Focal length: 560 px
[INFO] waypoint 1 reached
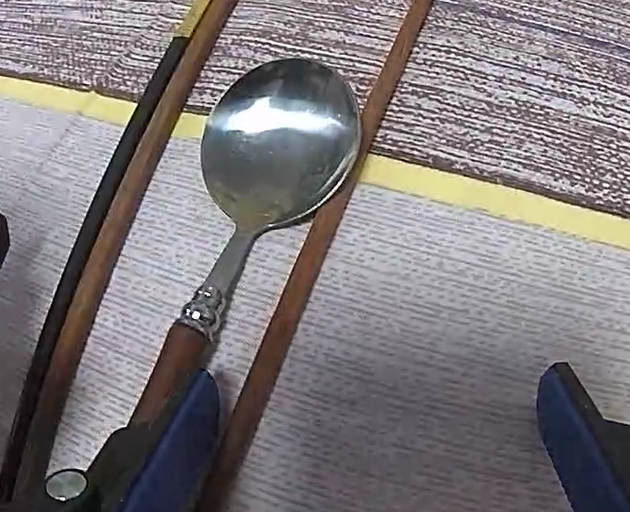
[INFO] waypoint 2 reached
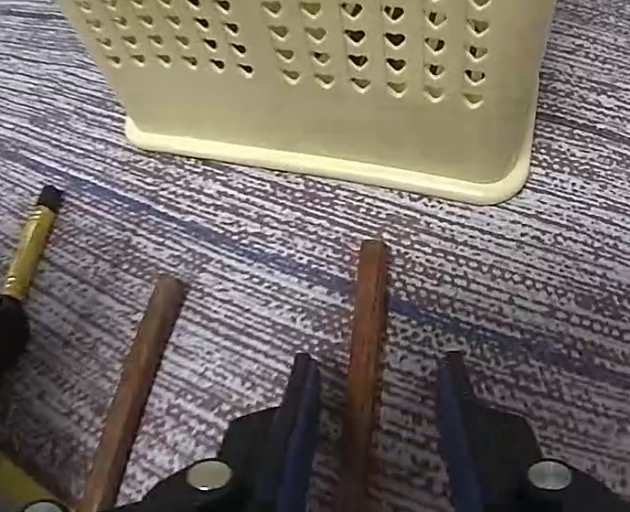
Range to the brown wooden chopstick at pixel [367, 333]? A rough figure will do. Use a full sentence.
The depth at the brown wooden chopstick at pixel [367, 333] is 14 centimeters.
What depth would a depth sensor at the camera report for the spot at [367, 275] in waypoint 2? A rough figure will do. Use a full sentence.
The spot at [367, 275] in waypoint 2 is at a depth of 14 centimeters.
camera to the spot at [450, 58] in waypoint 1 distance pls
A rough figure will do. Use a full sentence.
From the lens, the spot at [450, 58] in waypoint 1 is about 19 centimeters away.
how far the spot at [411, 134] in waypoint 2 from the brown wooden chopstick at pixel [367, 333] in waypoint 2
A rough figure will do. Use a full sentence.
The real-world distance between the spot at [411, 134] in waypoint 2 and the brown wooden chopstick at pixel [367, 333] in waypoint 2 is approximately 5 centimeters.
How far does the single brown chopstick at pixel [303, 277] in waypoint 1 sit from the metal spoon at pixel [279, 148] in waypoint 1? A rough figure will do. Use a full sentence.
The metal spoon at pixel [279, 148] in waypoint 1 and the single brown chopstick at pixel [303, 277] in waypoint 1 are 3 centimeters apart.
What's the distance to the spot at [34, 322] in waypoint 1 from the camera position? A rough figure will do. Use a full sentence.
The picture puts the spot at [34, 322] in waypoint 1 at a depth of 14 centimeters.
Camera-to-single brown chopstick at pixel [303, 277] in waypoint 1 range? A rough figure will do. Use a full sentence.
The single brown chopstick at pixel [303, 277] in waypoint 1 is at a depth of 14 centimeters.
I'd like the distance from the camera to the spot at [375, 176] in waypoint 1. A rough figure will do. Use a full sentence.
The spot at [375, 176] in waypoint 1 appears at a camera distance of 16 centimeters.
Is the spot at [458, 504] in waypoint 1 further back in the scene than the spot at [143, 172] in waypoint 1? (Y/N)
N
